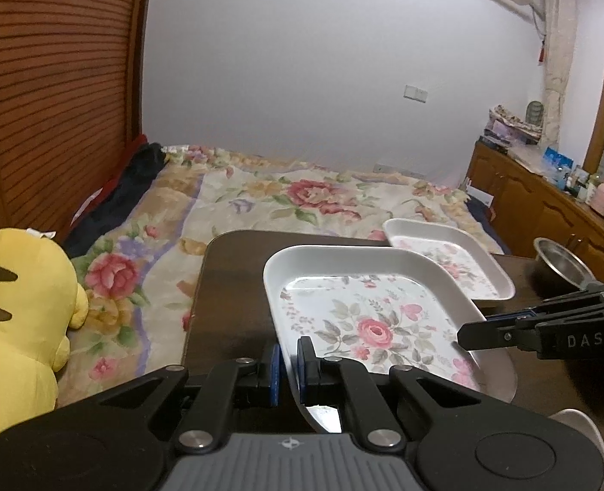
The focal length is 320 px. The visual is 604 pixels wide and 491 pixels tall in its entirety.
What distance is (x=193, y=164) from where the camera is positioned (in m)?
1.143

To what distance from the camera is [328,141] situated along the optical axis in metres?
2.105

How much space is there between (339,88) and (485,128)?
1171 mm

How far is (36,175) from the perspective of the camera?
0.513 meters

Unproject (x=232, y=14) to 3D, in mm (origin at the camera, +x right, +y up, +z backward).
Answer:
(-414, 1453, -1573)

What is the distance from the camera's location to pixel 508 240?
176.8 centimetres

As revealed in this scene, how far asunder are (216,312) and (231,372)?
6.65 inches

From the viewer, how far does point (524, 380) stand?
227 millimetres

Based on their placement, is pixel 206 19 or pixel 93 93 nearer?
pixel 93 93

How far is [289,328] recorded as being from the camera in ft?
0.601

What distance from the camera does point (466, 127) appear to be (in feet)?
6.794

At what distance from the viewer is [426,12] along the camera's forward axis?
63.51 inches

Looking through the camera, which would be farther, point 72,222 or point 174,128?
point 174,128

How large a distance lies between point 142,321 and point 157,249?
0.222m

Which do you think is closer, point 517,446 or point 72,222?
point 517,446

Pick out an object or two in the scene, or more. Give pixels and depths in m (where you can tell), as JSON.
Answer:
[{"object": "yellow plush", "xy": [2, 317]}, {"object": "steel bowl", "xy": [560, 261], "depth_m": 0.402}]

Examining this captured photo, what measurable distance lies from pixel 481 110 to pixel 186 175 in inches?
84.44

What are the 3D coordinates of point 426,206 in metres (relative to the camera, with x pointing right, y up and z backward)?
(0.525, 0.171, -1.280)
